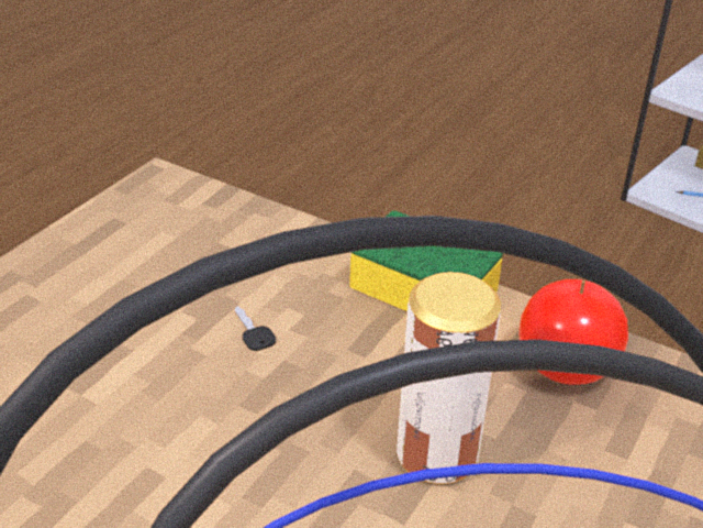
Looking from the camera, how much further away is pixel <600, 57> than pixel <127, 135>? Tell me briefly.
Around 40.4 cm, I think.
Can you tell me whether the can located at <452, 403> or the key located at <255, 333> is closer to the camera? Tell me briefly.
Going with the can.
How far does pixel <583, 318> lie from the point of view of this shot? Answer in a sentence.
Its depth is about 65.9 cm.
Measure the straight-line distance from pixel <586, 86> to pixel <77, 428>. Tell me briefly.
Looks like 207.6 cm.
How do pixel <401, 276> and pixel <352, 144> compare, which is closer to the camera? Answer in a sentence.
That would be pixel <401, 276>.
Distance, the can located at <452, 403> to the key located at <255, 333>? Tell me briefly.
Just about 20.4 cm.
